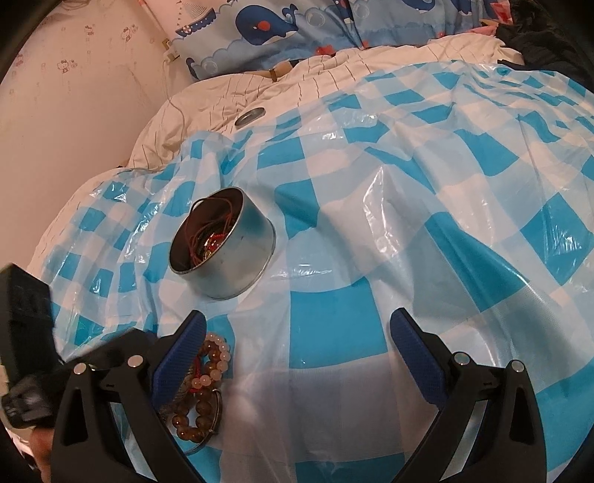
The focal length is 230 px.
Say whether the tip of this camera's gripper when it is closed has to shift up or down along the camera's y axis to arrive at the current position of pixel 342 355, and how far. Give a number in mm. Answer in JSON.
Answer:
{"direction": "down", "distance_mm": 22}

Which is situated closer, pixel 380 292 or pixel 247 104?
pixel 380 292

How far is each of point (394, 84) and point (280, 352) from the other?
17.67 inches

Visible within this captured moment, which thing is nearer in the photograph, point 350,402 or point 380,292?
point 350,402

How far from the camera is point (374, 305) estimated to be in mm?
130

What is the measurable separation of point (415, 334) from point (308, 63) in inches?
37.26

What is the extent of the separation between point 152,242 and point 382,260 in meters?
0.293

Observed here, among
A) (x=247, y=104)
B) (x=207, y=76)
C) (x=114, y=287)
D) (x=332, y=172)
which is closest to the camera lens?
(x=332, y=172)

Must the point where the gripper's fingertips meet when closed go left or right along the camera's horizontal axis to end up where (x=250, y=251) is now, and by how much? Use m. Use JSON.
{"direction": "left", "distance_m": 0.040}

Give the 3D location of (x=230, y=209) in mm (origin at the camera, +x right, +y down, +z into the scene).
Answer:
(-69, -41, 225)

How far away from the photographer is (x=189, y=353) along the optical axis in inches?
3.37

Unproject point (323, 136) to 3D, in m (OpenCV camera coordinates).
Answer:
(0.032, -0.139, 0.258)

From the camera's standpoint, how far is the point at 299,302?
0.146m

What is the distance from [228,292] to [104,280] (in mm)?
316

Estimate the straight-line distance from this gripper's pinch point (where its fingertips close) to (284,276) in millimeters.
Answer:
42

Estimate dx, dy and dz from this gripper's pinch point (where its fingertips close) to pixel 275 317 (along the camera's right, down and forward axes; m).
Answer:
(-0.016, 0.008, 0.015)

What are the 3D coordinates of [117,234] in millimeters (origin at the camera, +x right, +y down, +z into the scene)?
(-377, -30, 365)

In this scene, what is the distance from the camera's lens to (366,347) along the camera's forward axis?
0.370 feet

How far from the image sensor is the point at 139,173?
0.492m

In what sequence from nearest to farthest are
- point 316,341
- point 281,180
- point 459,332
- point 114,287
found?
point 459,332
point 316,341
point 281,180
point 114,287

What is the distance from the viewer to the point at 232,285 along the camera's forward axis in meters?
0.183

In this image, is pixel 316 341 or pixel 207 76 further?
pixel 207 76

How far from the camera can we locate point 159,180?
47.6 centimetres

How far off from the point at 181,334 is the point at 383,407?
9.9 cm

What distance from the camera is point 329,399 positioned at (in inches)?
3.89

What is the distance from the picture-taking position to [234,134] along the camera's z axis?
0.495 metres

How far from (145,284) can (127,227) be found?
250 millimetres
